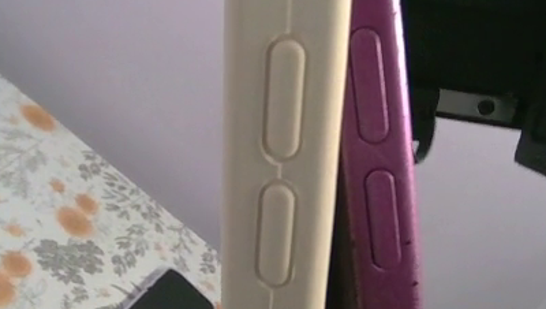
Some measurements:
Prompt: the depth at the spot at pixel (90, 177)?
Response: 27.8 in

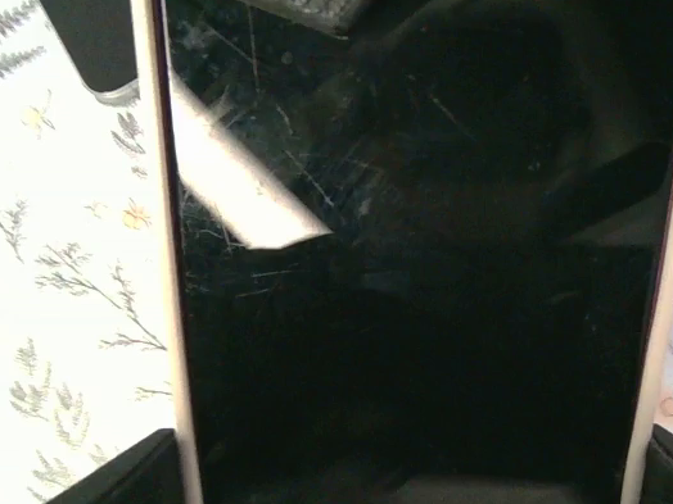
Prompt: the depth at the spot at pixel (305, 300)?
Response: 3.5 in

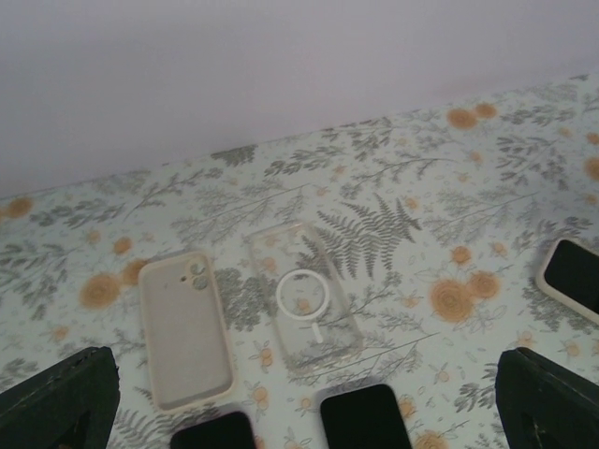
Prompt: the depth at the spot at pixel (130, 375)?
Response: 14.9 in

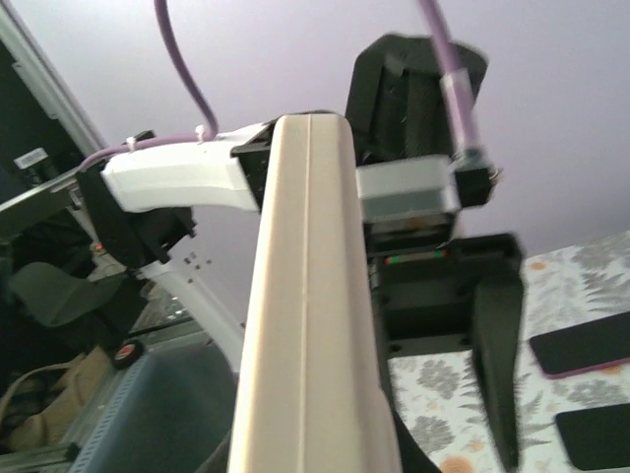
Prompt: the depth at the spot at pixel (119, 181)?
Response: 15.9 in

